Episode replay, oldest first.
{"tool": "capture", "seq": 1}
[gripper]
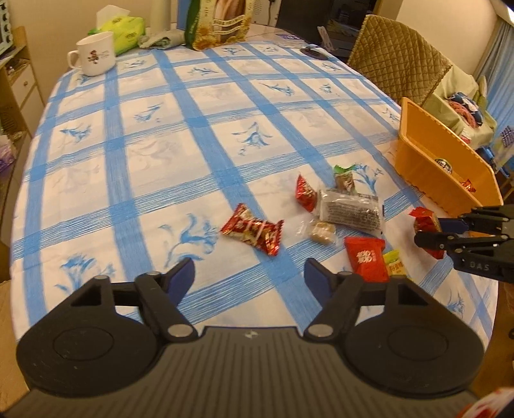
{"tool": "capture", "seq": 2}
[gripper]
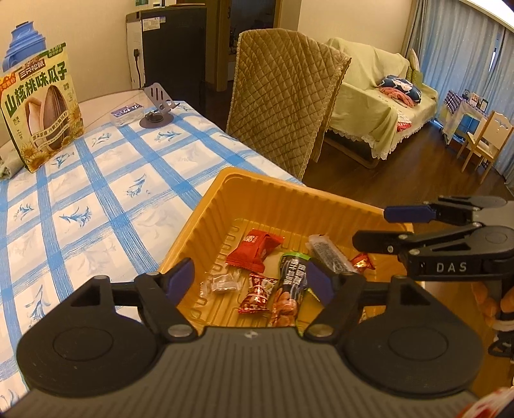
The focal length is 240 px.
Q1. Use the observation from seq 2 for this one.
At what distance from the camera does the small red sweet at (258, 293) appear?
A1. About 249 millimetres.

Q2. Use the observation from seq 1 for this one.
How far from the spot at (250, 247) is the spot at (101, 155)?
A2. Somewhere around 216 millimetres.

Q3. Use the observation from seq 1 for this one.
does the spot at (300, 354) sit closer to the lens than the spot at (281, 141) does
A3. Yep.

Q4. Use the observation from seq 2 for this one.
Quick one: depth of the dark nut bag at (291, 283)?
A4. I'd say 252 millimetres.

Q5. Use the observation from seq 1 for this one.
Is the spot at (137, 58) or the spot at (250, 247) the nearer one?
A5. The spot at (250, 247) is closer.

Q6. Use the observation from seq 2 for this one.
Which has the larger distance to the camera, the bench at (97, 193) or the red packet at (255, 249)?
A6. My answer is the bench.

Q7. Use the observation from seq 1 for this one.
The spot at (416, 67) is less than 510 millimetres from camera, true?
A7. Nope.

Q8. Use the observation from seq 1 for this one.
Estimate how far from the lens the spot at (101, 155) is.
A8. Somewhere near 255 millimetres.

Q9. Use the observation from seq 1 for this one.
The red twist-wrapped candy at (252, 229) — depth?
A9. About 213 millimetres.

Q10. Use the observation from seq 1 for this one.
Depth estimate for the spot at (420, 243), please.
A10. Close to 215 millimetres.

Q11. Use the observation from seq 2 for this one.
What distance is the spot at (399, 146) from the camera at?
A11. 2194 millimetres, roughly.

